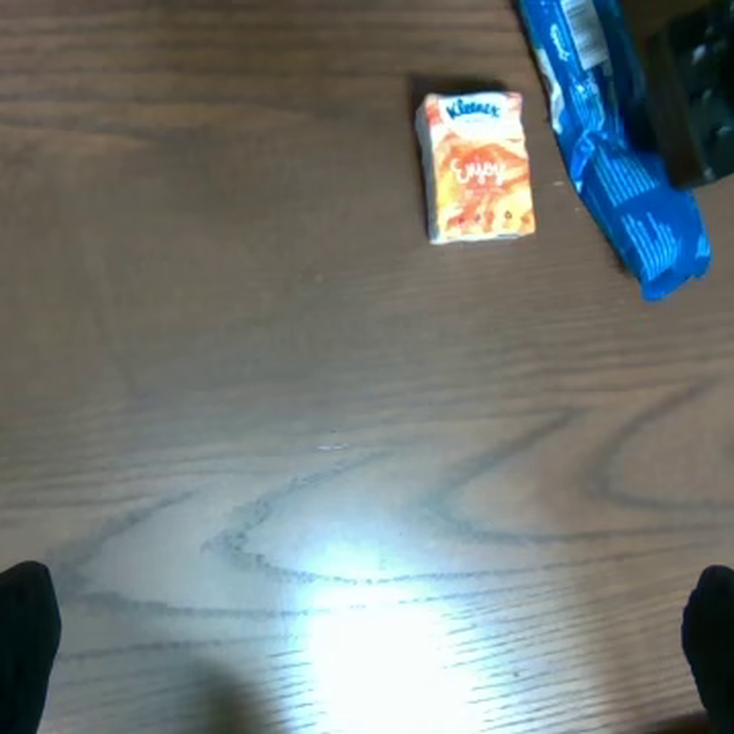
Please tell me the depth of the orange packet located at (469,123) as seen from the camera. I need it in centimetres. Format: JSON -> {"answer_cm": 33.9}
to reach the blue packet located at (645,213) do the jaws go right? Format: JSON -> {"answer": true}
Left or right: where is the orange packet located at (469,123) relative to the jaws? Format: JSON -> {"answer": "right"}
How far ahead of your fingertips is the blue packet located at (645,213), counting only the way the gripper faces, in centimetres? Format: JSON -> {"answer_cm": 28.4}
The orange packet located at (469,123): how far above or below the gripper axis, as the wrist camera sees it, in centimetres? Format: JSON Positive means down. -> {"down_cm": -3.6}
